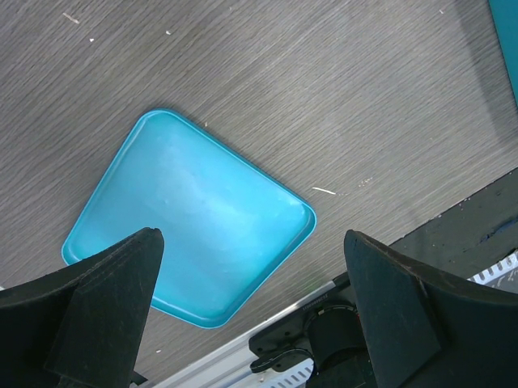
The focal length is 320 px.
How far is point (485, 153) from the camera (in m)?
0.300
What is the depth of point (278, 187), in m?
0.292
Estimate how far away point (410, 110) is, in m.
0.275
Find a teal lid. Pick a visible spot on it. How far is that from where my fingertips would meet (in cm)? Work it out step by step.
Where the fingertips would meet: at (252, 234), depth ~ 14.9 cm
Teal lid: at (187, 202), depth ~ 29.5 cm
Ahead = object depth - fingertip depth = 29.5 - 14.9 = 14.6 cm
Right of the fingertips ~ -6.4 cm
Down from the fingertips ~ -1.2 cm
Straight-line distance = sqrt(ahead**2 + right**2 + down**2) = sqrt(14.6**2 + (-6.4)**2 + (-1.2)**2) = 16.0 cm
